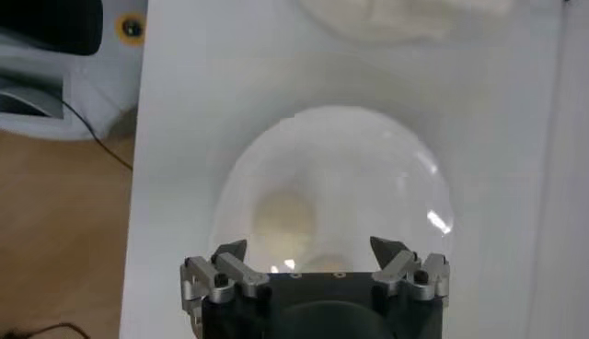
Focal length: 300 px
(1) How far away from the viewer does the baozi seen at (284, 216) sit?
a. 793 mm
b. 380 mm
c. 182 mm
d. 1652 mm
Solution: b.
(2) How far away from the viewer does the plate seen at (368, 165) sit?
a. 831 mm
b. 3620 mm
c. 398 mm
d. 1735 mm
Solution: c.
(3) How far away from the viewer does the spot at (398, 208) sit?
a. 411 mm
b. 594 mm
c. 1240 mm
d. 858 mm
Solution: a.
